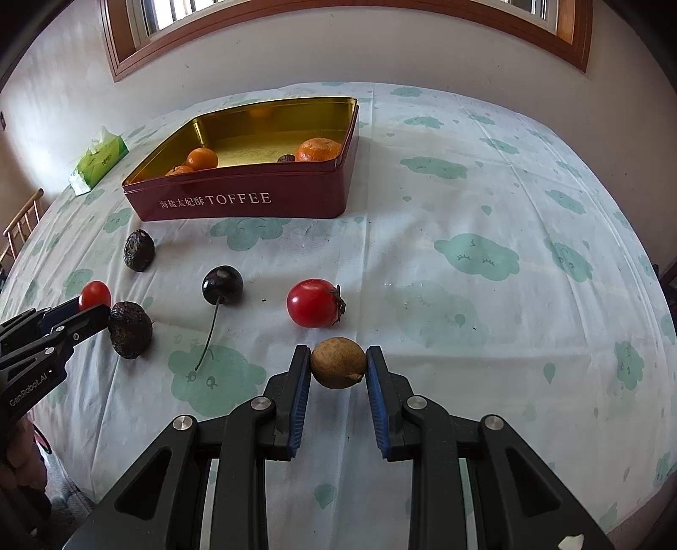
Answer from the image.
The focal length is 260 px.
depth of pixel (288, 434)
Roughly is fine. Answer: Looks like 7 centimeters.
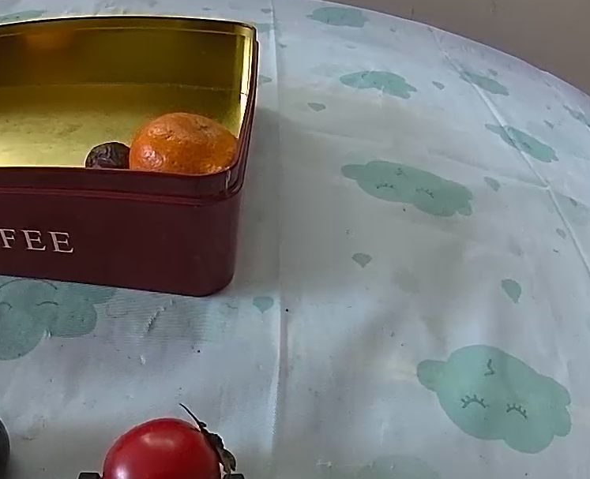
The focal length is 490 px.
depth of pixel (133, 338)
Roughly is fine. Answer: Looks like 15 centimeters.
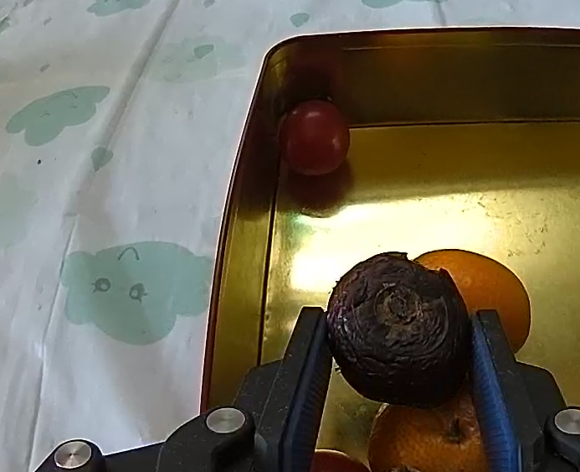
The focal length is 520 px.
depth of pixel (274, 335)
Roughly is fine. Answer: Looks like 17 centimeters.
